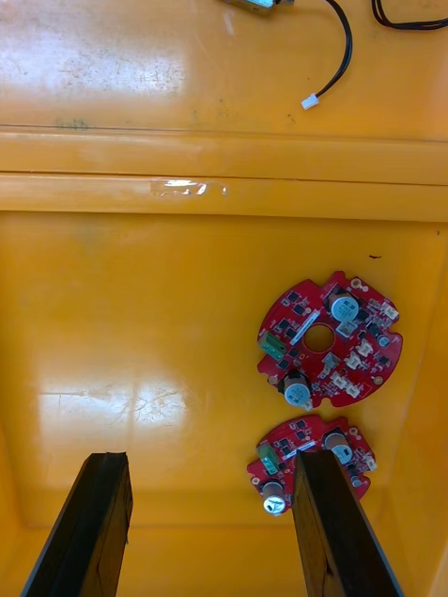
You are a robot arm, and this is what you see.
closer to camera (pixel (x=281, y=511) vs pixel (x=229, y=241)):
Pixel (x=229, y=241)
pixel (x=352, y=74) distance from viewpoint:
19.4 centimetres
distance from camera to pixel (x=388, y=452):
29.1 centimetres
